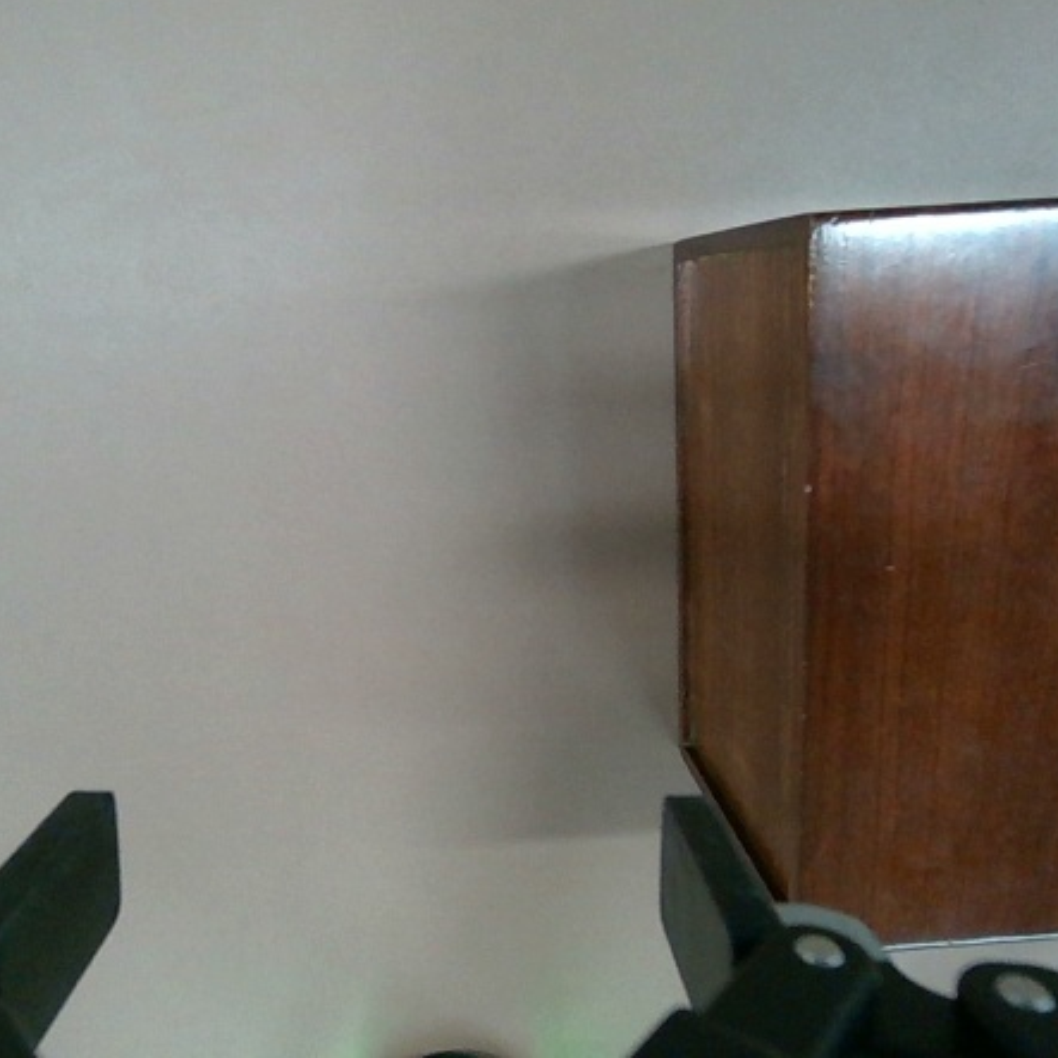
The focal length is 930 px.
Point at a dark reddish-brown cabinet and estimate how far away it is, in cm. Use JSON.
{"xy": [966, 581], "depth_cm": 40.5}
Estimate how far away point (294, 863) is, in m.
0.665
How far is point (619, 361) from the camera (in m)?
0.596
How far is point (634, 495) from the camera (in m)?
0.615
